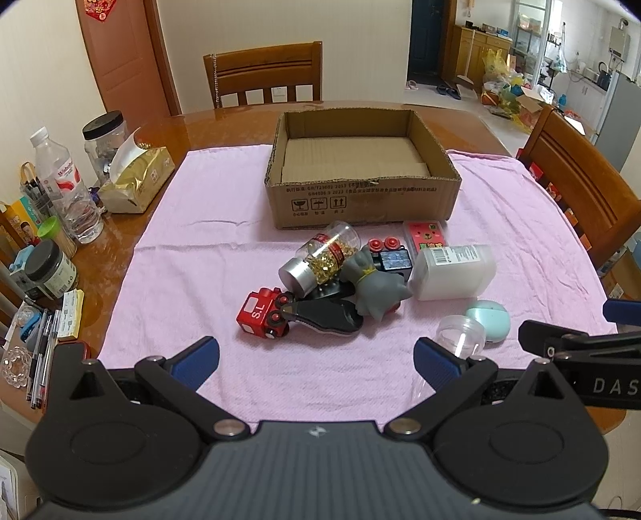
> Which would the camera see as farther away: the pink card box near (425,236) or the white bottle near (455,272)?
[1] the white bottle
[2] the pink card box
2
> what is distance between the gold-filled jar near (321,256) and the pink card box near (425,236)
[1] 16 centimeters
[2] 38 centimeters
[3] 10 centimeters
[4] 25 centimeters
1
> camera to the pink towel near (200,248) distance pls
[1] 21 centimeters
[2] 39 centimeters
2
> Can you tell me whether the gold tissue pack near (134,184) or the mint case near (489,320) is closer to the camera?
[1] the gold tissue pack
[2] the mint case
2
> Camera distance of the red toy train near (263,314)?
[1] 18 centimeters
[2] 29 centimeters
2
> What's the range from the camera to the point at (448,375)?
[1] 5 centimeters
[2] 10 centimeters
2
> camera to the gold-filled jar near (321,256) distance pls
[1] 47 centimeters
[2] 20 centimeters
[3] 31 centimeters
3
